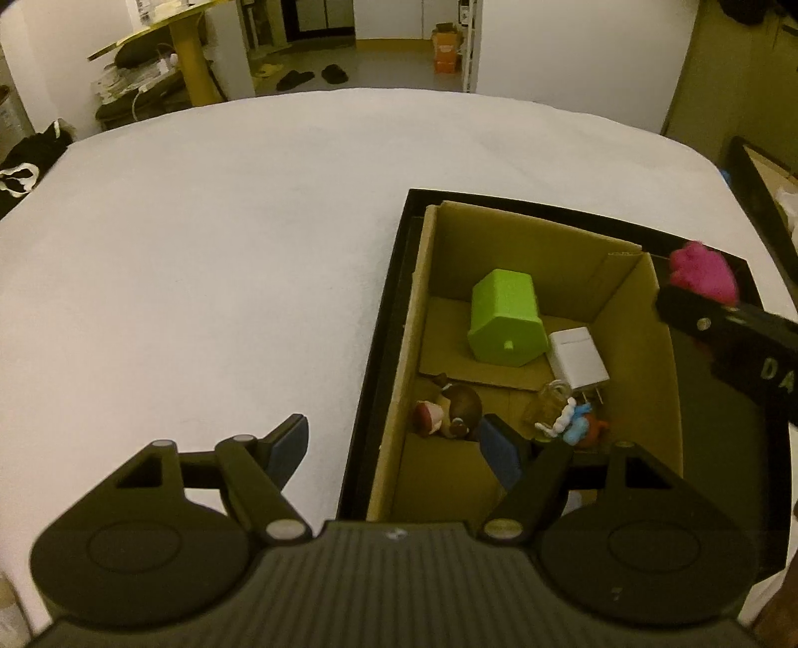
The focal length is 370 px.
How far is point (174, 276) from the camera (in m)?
0.32
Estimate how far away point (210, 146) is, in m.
0.47
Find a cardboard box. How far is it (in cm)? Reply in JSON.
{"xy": [597, 282], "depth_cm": 22.9}
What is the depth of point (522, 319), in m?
0.21
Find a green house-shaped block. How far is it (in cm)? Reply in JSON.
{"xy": [505, 334], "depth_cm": 22.1}
